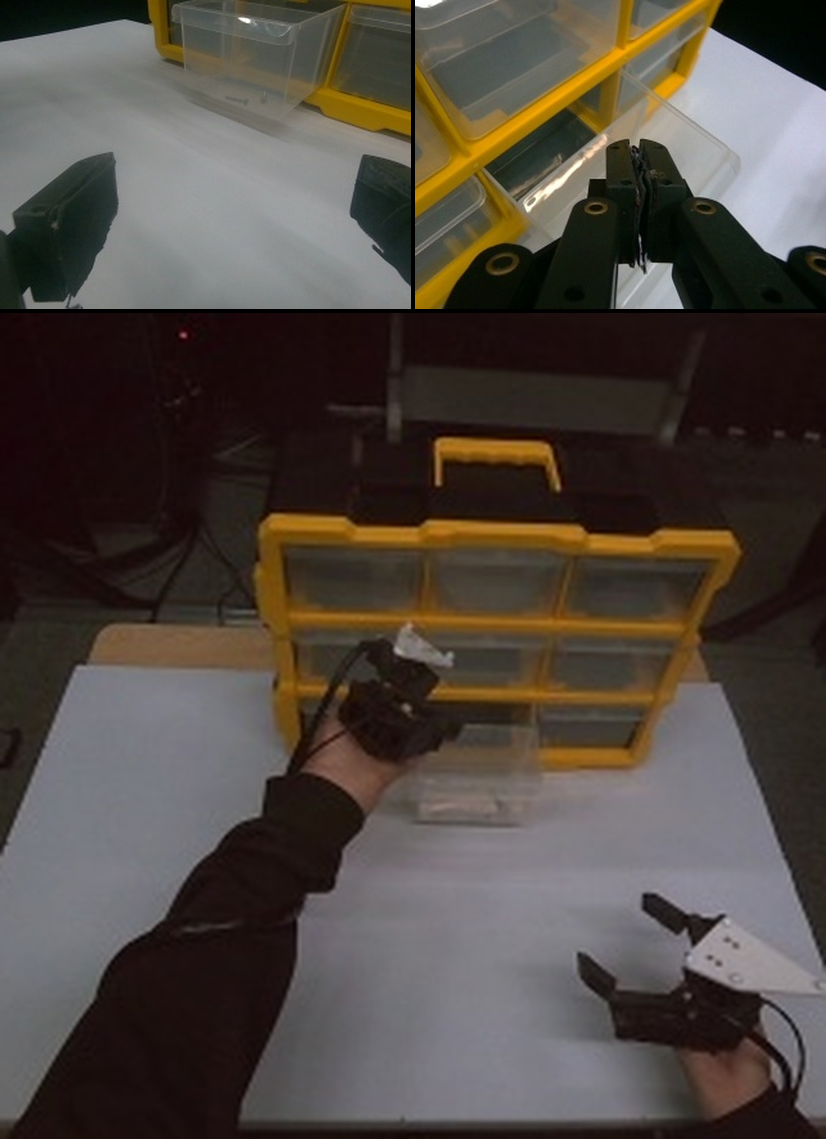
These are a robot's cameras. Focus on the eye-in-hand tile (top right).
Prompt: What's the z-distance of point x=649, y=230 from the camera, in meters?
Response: Roughly 0.083 m from the viewpoint.

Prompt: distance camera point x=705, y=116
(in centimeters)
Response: About 33.0 cm.

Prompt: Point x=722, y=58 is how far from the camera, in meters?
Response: It's about 0.388 m away.

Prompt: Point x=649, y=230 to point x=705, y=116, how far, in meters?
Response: Roughly 0.271 m in a straight line.

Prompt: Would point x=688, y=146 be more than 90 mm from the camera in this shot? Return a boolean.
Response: true

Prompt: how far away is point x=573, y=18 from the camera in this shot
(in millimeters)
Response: It's 140 mm away.

